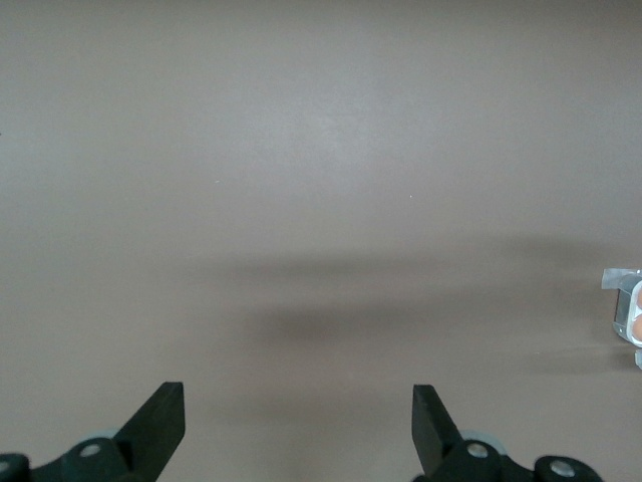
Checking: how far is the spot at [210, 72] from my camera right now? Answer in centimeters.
approximately 52.5 cm

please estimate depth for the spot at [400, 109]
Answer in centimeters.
approximately 53.0 cm

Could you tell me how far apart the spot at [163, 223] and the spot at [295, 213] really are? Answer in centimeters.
approximately 19.2 cm

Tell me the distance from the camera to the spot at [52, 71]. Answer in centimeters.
approximately 52.7 cm

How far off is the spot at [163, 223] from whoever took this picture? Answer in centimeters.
approximately 55.9 cm

